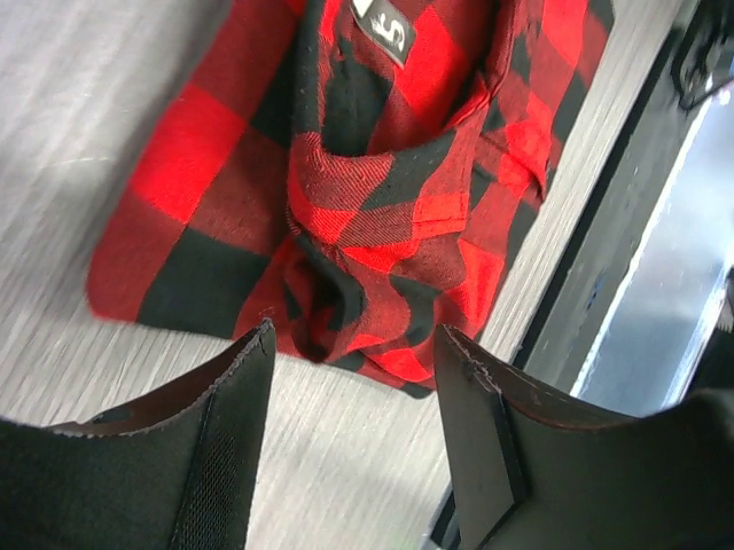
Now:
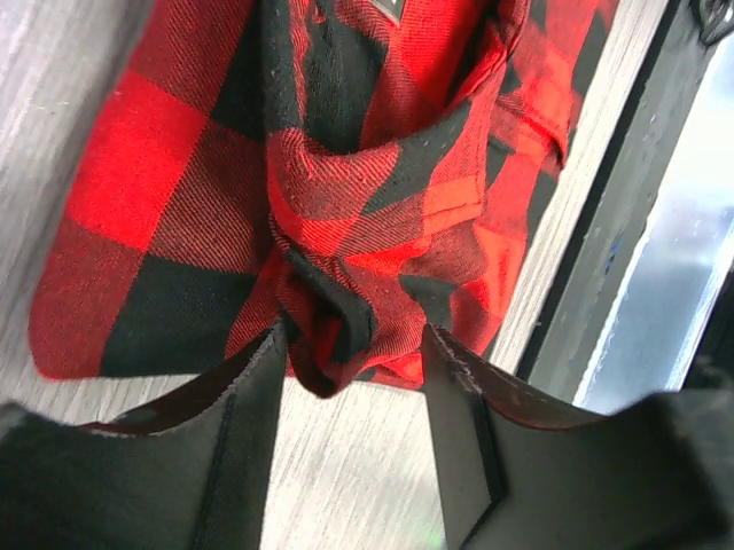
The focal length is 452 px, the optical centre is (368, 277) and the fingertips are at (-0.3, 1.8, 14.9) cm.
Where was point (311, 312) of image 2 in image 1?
[312, 294]
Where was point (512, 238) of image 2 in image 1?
[492, 256]
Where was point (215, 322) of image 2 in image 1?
[232, 294]
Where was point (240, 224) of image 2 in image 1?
[261, 211]
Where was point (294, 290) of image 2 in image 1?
[299, 274]
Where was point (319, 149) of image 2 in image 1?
[331, 151]
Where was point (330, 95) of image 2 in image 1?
[344, 116]
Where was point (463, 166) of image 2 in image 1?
[450, 185]
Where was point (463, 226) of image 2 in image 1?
[448, 237]
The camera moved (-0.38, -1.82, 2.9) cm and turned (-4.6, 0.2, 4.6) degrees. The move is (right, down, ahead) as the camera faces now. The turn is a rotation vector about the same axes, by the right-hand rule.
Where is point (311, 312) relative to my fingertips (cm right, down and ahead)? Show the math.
Match in image 1: (312, 294)
Lens distortion: small
With the camera's turn undone = (312, 294) rotated by (4.6, -0.2, -4.6) degrees = (310, 262)
Shift in y = 262 - 312 = -50 px
Pixels from centre = 262 - 277 = -15 px
Depth = (focal length · move down - pixels from centre · move ahead) / shift = (452 · (-1.82) - (-15) · 2.9) / (-50) = (-822.64 - (-43.5)) / (-50) = -779.14 / (-50) = 15.6 cm
Right of the camera = (x - centre x) · depth / focal length = (311 - 368) · 15.6 / 452 = -2.0 cm
Down from the camera = (y - centre y) · depth / focal length = (312 - 277) · 15.6 / 452 = 1.2 cm
From the fingertips = (right, down, depth) - fingertips = (-2.0, 1.2, 15.6) - (-0.3, 1.8, 14.9) = (-1.7, -0.6, 0.7) cm
If I closed now, would that point be between the fingertips? maybe
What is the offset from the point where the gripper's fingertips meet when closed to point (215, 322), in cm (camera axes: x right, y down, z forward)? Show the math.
Match in image 1: (232, 294)
Lens distortion: small
With the camera's turn undone = (232, 294) rotated by (4.6, -0.2, -4.6) degrees = (231, 269)
Shift in y = 269 - 322 = -53 px
Pixels from centre = 269 - 277 = -8 px
Depth = (focal length · move down - pixels from centre · move ahead) / shift = (452 · (-1.82) - (-8) · 2.9) / (-53) = (-822.64 - (-23.2)) / (-53) = -799.44 / (-53) = 15.1 cm
Right of the camera = (x - centre x) · depth / focal length = (215 - 368) · 15.1 / 452 = -5.1 cm
Down from the camera = (y - centre y) · depth / focal length = (322 - 277) · 15.1 / 452 = 1.5 cm
From the fingertips = (right, down, depth) - fingertips = (-5.1, 1.5, 15.1) - (-0.3, 1.8, 14.9) = (-4.8, -0.3, 0.2) cm
If I closed now, would that point be between the fingertips? maybe
